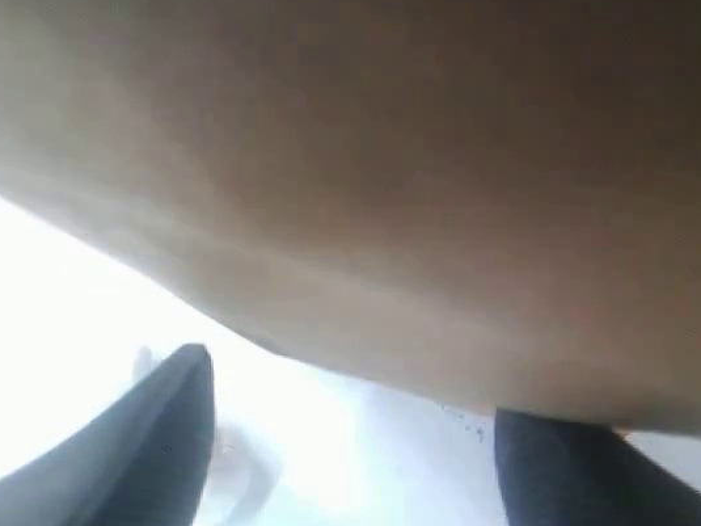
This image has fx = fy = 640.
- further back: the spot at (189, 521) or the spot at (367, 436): spot at (367, 436)
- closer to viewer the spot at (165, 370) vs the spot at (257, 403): spot at (165, 370)
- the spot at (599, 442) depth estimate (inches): 3.5
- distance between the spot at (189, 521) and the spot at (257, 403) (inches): 2.5
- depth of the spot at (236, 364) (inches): 6.9
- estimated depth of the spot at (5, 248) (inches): 7.5
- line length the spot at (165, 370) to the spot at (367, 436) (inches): 3.0
